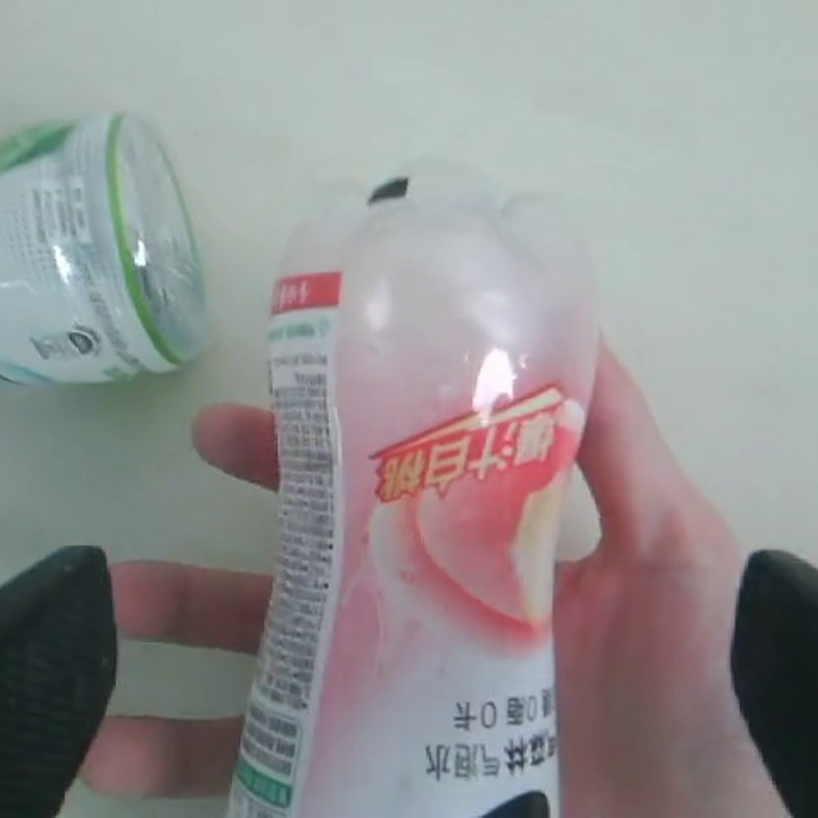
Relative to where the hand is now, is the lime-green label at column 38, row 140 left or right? With respect to the fingers, the lime-green label at column 38, row 140 is located on the left.
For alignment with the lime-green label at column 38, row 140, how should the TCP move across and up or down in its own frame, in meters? Aligning the claw with the lime-green label at column 38, row 140 in the tool frame takes 0.10 meters to the left and 0.05 meters up.
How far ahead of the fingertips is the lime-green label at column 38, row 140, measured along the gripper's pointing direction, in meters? To be level with the lime-green label at column 38, row 140, the gripper must still advance 0.12 meters.
